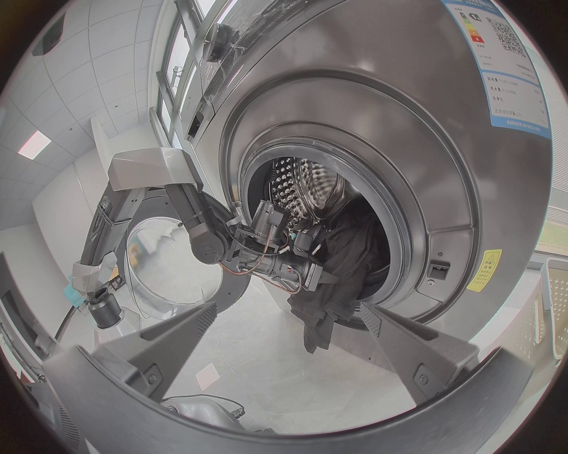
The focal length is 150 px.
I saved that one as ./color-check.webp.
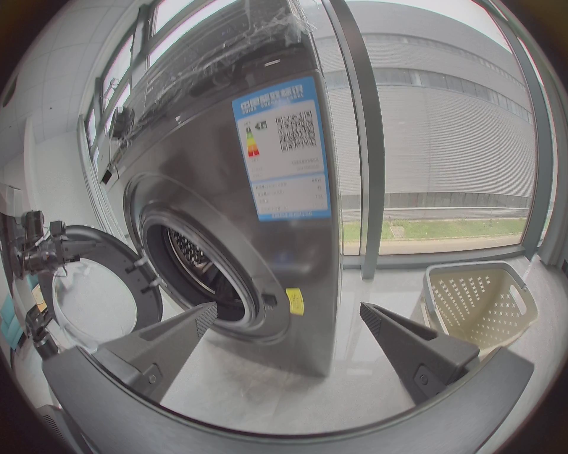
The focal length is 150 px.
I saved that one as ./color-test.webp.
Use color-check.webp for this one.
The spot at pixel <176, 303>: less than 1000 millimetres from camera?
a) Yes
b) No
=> a
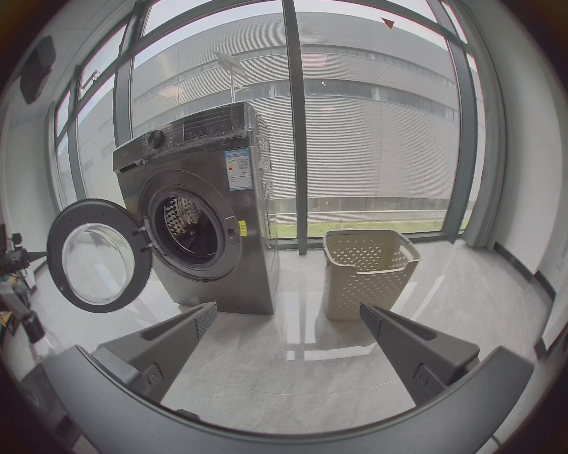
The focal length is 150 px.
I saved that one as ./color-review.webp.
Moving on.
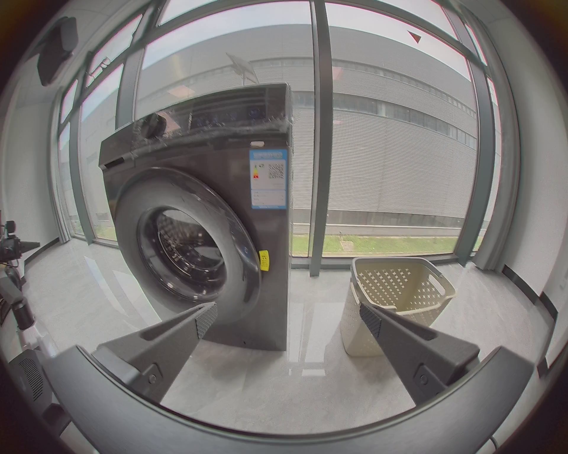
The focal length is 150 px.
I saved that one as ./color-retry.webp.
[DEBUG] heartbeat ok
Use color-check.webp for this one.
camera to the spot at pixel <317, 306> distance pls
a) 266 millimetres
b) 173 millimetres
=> a
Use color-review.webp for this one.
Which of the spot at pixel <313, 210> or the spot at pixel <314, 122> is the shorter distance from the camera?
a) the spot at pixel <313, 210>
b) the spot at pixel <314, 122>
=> b
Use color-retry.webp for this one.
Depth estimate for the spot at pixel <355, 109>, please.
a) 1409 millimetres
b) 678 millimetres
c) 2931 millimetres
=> b
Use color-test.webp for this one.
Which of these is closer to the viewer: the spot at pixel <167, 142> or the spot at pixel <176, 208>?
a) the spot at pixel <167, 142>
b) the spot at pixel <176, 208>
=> a
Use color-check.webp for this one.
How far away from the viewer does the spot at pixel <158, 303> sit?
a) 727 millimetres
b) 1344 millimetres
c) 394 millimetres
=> c
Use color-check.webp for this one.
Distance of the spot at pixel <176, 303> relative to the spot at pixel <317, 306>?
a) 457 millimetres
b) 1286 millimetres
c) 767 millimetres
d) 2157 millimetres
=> a
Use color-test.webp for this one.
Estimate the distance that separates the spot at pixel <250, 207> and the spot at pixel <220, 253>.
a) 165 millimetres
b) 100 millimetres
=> b
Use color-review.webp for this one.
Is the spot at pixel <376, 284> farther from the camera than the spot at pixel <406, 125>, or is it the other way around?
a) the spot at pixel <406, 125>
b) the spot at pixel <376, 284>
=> a
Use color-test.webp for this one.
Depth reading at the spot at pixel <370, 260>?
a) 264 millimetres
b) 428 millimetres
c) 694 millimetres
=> c
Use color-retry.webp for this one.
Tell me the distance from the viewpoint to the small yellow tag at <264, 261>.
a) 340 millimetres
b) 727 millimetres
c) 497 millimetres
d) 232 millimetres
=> a
